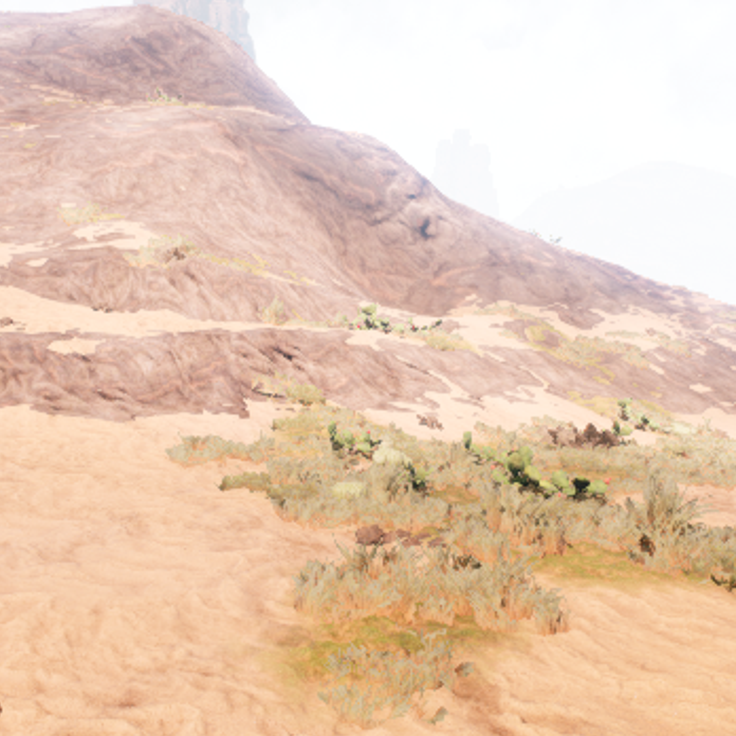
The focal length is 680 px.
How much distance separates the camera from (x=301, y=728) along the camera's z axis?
94.7 inches

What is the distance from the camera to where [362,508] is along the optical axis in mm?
5281

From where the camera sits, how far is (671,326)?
2291cm

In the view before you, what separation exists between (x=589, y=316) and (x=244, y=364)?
15.4 metres

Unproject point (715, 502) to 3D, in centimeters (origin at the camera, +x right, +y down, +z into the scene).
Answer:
(352, 134, 713)

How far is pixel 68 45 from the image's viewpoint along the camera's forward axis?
102 ft

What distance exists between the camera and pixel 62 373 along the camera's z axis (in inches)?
348

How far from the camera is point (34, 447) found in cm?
707

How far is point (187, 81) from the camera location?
33346 mm

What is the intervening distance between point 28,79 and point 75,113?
7974mm

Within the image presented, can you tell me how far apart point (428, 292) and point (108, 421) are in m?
15.5

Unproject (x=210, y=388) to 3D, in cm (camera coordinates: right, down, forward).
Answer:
(-232, 27, 982)

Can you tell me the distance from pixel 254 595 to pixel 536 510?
7.11 ft

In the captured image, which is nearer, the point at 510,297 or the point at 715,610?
the point at 715,610

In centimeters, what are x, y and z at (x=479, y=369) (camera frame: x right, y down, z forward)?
(218, -1, 1363)

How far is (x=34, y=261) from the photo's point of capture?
485 inches

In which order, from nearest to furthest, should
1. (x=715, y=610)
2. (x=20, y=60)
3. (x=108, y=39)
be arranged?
(x=715, y=610) < (x=20, y=60) < (x=108, y=39)

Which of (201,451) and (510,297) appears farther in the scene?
(510,297)

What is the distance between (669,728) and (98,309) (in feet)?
34.7

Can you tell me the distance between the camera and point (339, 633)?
323cm

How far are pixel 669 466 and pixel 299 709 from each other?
7.37 meters

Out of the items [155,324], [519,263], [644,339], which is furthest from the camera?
[519,263]

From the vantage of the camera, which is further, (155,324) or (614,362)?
(614,362)
